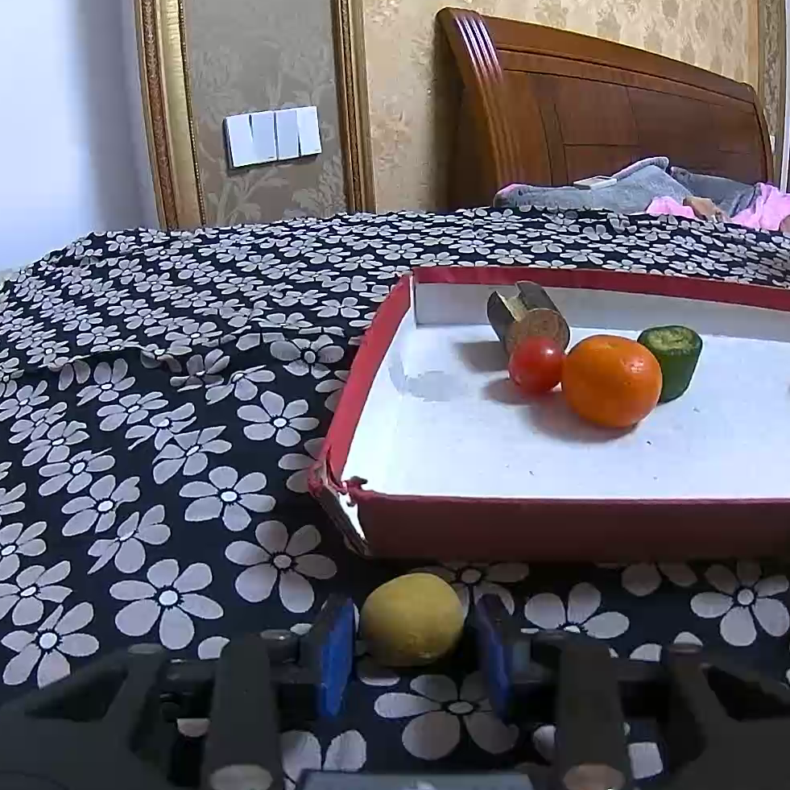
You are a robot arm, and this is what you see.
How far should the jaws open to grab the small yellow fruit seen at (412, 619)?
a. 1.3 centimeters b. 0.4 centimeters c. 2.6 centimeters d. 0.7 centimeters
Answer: c.
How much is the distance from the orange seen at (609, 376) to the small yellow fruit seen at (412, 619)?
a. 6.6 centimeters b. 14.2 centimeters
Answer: b.
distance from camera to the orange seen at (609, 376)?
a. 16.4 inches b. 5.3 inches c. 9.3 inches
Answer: c.
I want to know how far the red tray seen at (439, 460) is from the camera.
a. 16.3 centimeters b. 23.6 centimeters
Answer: b.
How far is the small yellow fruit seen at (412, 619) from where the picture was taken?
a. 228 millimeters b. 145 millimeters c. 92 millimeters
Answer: b.
